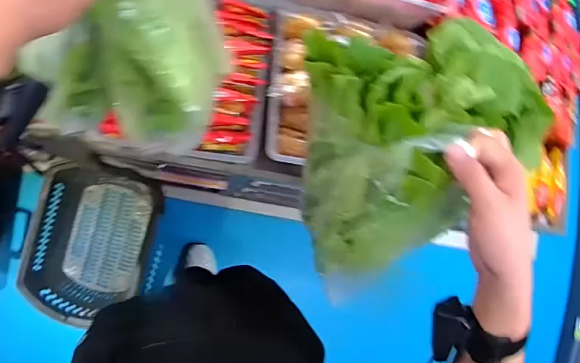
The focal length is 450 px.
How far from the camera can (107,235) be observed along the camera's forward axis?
152.8 centimetres

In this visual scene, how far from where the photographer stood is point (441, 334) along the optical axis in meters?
0.431

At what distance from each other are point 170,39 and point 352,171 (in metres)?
0.231

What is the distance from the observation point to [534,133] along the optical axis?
1.776 ft

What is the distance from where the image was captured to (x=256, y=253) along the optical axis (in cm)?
163.0

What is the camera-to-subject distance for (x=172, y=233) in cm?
159.1

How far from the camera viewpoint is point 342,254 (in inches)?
19.25

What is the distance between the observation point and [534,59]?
0.944 meters

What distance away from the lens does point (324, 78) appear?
537 mm

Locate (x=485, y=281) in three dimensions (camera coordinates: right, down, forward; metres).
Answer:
(0.191, 0.091, 0.396)

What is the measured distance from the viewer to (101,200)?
152.4cm

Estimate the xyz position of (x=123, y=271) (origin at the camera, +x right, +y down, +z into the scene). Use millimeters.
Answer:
(-588, 330, 1525)

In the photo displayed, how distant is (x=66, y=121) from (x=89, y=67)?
0.325 ft

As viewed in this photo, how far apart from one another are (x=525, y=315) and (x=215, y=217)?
1367 mm

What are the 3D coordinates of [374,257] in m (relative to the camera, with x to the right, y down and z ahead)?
(0.093, 0.080, 0.480)
